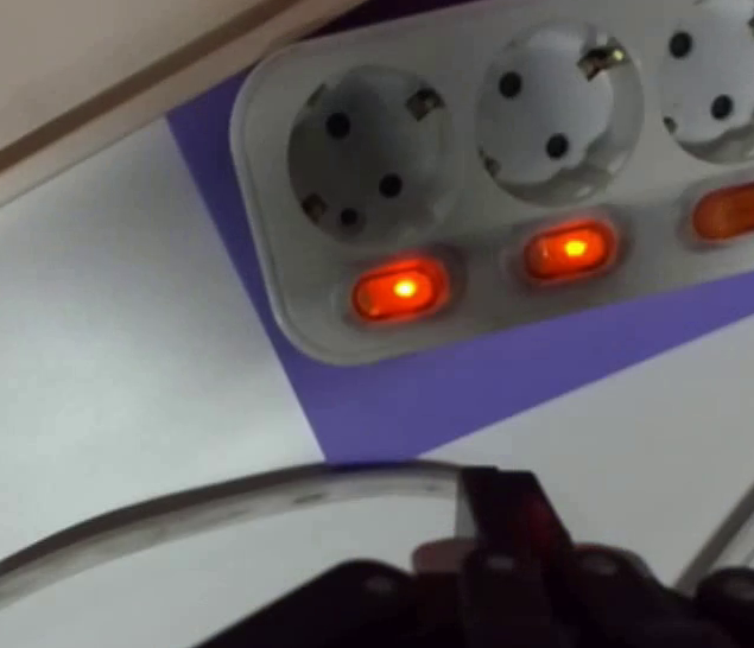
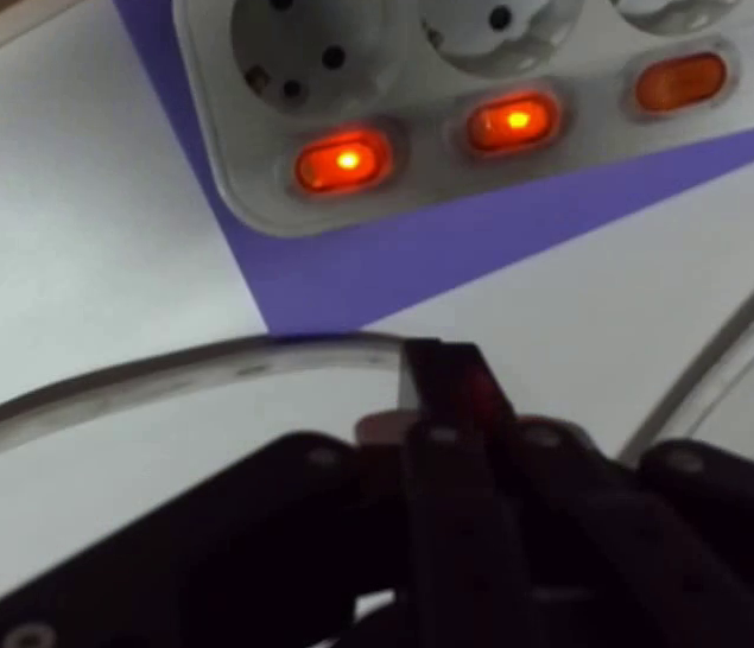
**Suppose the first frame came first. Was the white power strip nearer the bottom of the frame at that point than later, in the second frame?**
Yes.

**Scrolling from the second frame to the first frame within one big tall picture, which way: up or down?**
Up.

